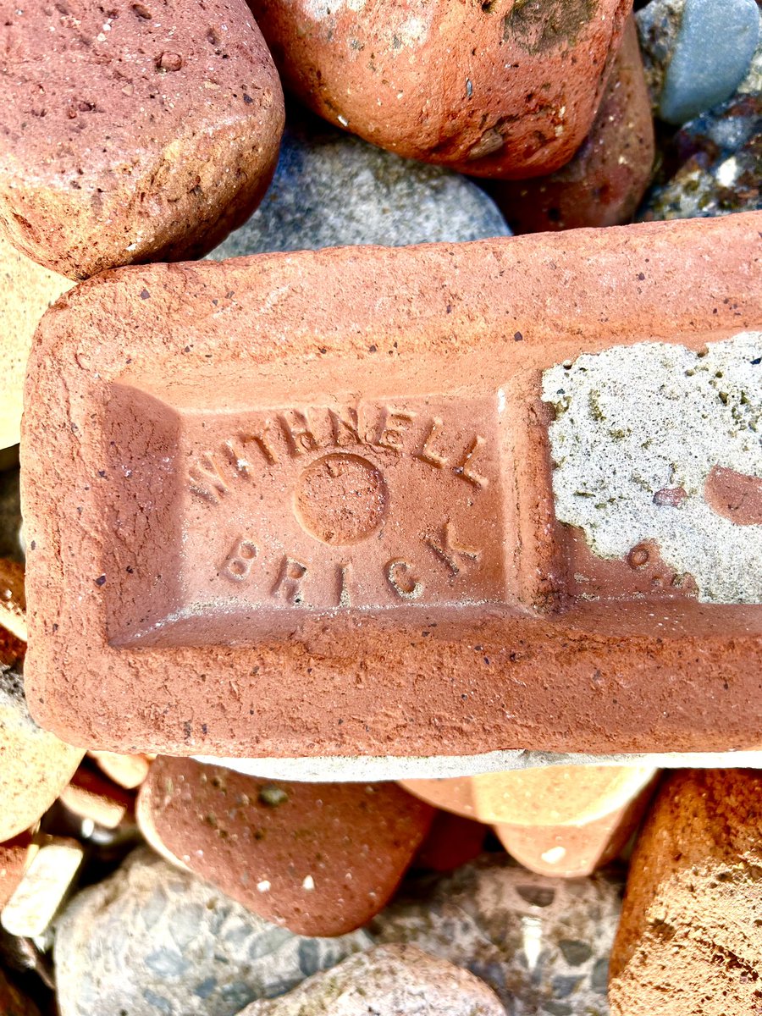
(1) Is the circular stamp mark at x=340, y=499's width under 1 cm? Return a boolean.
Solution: False
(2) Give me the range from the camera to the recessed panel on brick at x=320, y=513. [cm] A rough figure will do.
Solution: 22 cm
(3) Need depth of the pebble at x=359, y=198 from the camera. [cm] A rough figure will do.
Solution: 25 cm
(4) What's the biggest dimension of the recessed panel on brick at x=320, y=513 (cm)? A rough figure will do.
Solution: 8 cm
